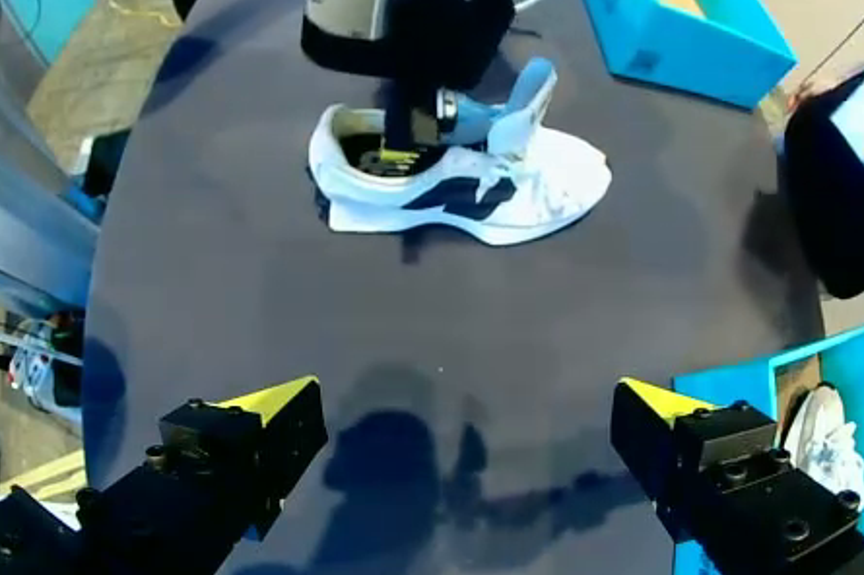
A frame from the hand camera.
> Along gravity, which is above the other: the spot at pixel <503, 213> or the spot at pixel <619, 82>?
The spot at pixel <503, 213>.
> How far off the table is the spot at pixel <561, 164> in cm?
6.2 centimetres.
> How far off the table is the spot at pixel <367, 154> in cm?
5.8 centimetres.
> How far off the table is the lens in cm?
37.1 centimetres.
